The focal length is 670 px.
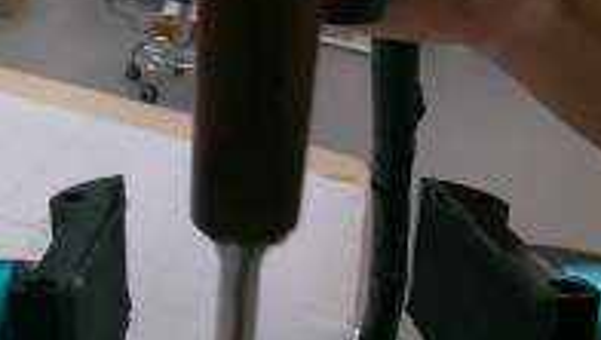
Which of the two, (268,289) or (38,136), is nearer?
(268,289)

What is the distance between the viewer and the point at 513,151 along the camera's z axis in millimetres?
2689

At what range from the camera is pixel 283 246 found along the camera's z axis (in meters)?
0.47

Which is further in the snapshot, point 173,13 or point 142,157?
point 173,13

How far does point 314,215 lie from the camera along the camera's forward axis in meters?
0.52

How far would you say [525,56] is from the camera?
23.8 cm

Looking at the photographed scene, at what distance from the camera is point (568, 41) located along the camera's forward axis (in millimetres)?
233

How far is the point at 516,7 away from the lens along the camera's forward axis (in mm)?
222

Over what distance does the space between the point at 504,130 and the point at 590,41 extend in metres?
2.77

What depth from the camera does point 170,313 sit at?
1.231 ft

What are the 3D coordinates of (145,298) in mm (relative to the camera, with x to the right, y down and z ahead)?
(-92, 76, 383)

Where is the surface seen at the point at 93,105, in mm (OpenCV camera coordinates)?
(-209, -65, 653)

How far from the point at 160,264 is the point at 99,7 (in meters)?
3.18

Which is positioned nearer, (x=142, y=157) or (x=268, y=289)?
(x=268, y=289)

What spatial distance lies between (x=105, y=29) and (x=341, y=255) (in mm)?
2768

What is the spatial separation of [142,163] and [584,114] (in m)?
0.36

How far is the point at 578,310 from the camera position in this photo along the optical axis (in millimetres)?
75

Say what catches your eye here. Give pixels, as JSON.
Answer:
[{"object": "handle", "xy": [262, 32]}]
